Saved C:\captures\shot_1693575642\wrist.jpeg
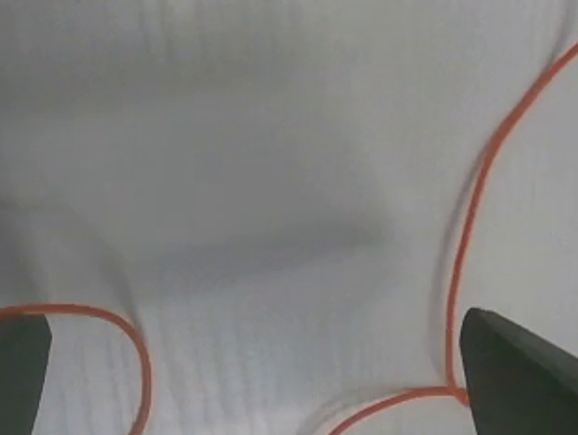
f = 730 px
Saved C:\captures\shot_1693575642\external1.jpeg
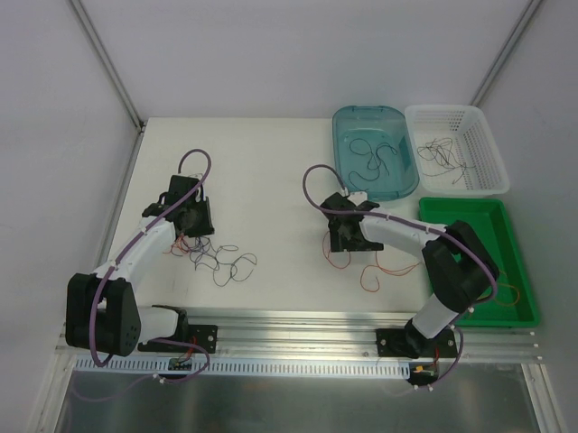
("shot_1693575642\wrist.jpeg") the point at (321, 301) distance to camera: 0.18 meters
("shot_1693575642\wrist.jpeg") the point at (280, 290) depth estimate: 0.18 meters
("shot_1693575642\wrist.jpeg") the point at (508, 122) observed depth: 0.18 meters
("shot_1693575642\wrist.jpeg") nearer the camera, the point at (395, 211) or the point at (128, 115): the point at (128, 115)
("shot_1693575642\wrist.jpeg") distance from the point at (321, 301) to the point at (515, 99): 0.07 meters
